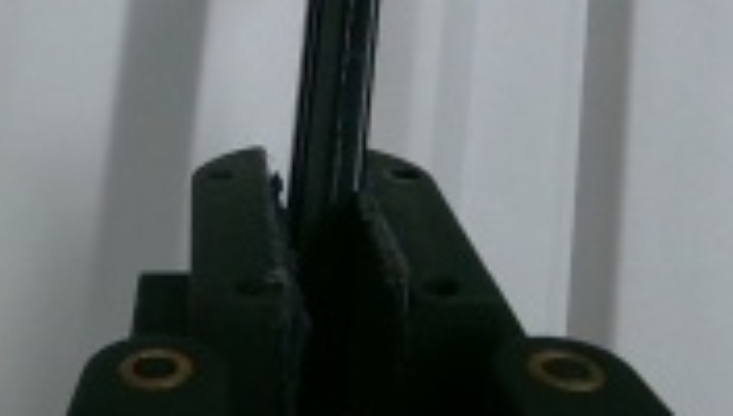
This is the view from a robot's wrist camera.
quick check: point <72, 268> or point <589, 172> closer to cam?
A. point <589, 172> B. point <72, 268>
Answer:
B
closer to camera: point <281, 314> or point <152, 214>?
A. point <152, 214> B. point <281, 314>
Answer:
B
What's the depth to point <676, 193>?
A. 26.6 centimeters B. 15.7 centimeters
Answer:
B
